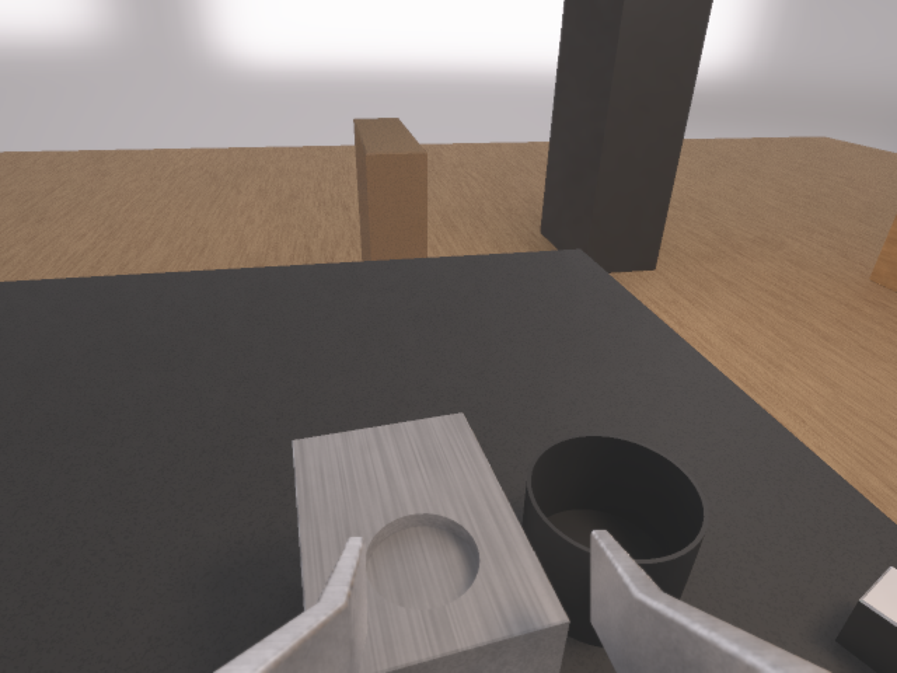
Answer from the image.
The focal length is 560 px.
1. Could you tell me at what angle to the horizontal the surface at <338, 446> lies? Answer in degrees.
0
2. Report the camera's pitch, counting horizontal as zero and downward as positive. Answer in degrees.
29
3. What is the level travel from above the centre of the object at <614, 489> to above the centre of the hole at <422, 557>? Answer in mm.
89
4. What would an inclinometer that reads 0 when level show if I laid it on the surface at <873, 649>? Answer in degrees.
90
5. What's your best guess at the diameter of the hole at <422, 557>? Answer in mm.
32
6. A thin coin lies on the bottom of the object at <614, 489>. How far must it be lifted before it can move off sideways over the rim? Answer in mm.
44
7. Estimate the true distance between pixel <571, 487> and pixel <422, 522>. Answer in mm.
107
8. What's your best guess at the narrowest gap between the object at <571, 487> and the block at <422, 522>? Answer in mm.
19
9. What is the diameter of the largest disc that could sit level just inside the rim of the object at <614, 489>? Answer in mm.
65
